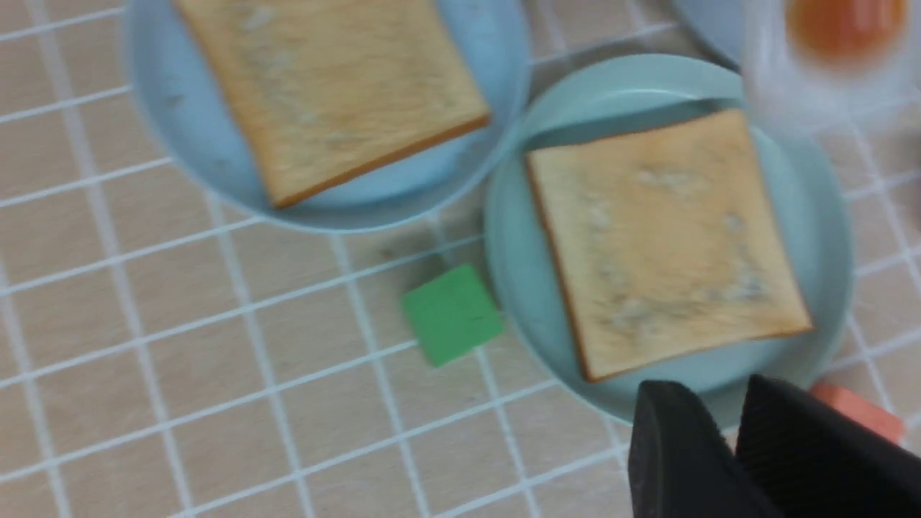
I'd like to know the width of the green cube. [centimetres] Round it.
4 centimetres.
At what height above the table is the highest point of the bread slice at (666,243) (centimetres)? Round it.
2 centimetres.
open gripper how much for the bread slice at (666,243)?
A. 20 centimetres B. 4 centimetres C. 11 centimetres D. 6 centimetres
C
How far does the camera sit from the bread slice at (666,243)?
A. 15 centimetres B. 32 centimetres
B
